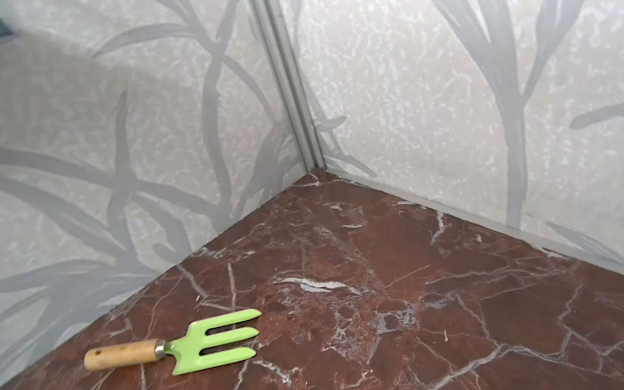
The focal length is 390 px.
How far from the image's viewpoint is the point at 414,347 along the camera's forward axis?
36.9cm

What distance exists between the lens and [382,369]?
0.36 metres

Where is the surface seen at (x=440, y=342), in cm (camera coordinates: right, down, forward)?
(12.7, 13.5, 36.3)

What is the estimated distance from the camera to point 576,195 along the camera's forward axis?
1.298 feet

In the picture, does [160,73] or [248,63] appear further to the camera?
[248,63]

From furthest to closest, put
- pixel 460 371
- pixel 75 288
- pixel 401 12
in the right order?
pixel 75 288 → pixel 401 12 → pixel 460 371

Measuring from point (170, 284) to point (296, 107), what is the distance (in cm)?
33.2

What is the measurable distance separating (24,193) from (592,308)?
2.124ft

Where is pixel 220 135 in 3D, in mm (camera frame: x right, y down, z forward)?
(-139, -85, 661)

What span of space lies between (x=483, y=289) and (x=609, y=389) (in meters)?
0.14

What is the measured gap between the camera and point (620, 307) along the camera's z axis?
328 mm

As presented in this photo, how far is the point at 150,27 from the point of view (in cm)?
57.5

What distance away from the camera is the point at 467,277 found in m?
0.41

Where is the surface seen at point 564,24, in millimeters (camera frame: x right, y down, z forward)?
(231, -145, 338)

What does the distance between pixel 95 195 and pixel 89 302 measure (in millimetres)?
145

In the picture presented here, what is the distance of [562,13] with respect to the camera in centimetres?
33.6

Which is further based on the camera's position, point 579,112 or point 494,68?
point 494,68

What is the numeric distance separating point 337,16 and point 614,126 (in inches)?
14.41

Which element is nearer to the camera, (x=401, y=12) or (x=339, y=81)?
(x=401, y=12)

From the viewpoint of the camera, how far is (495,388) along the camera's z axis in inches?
12.23

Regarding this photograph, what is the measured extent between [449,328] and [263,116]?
460mm

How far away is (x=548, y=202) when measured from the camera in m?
0.43

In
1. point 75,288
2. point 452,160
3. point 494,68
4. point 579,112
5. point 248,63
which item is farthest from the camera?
point 248,63
